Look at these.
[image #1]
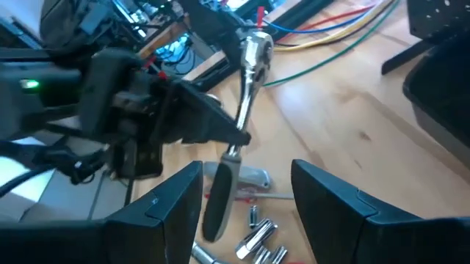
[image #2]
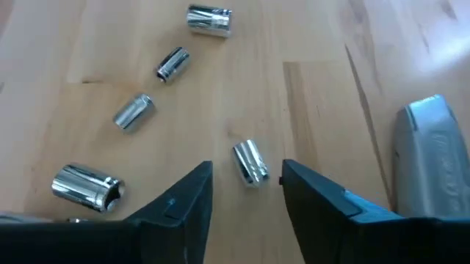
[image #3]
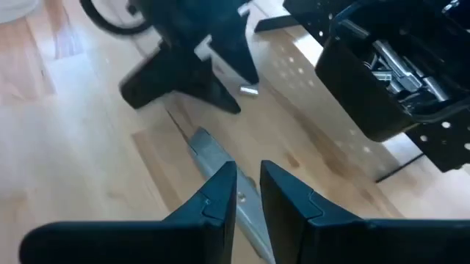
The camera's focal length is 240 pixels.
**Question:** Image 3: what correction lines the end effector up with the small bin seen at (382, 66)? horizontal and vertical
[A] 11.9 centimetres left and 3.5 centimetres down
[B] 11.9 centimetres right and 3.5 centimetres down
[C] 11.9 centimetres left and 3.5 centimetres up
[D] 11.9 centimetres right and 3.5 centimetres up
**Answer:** [D]

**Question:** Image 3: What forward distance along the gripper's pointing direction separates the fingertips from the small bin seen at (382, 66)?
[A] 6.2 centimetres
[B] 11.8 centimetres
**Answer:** [B]

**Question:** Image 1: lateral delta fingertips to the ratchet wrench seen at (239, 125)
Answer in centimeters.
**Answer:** 0.6 centimetres left

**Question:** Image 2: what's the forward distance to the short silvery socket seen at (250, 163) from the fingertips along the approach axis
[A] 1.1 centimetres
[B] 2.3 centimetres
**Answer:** [A]

